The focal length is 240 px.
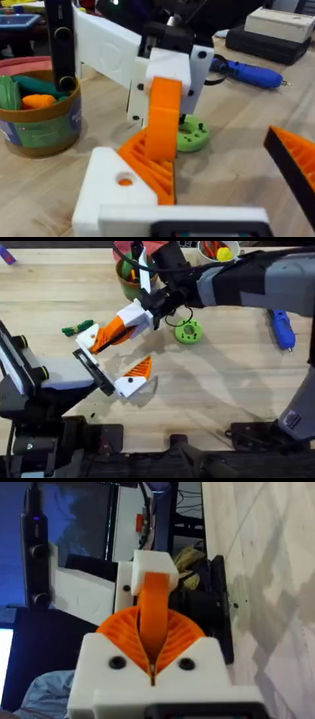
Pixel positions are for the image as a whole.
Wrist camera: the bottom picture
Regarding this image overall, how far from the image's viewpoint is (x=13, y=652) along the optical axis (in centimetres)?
168.2

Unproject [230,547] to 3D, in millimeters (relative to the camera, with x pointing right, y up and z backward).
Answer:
(128, 94, -433)

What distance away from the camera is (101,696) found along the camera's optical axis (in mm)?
104

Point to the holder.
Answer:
(153,565)

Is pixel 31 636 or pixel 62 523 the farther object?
pixel 62 523

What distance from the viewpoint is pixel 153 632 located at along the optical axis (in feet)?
0.546

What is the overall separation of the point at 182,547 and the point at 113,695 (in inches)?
92.99

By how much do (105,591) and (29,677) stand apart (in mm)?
1703

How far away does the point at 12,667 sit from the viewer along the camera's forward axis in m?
1.653

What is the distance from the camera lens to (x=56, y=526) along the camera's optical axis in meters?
2.294

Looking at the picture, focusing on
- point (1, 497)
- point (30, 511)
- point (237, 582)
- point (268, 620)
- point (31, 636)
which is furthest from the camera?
point (1, 497)

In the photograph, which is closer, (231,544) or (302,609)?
(302,609)

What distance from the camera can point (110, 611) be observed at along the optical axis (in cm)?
28.4

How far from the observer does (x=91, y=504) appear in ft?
7.901

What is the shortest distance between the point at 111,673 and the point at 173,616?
0.215ft

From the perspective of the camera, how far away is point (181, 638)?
0.532ft

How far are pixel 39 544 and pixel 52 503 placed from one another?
2430 mm

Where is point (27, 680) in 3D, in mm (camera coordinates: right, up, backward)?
(-906, -563, -1646)
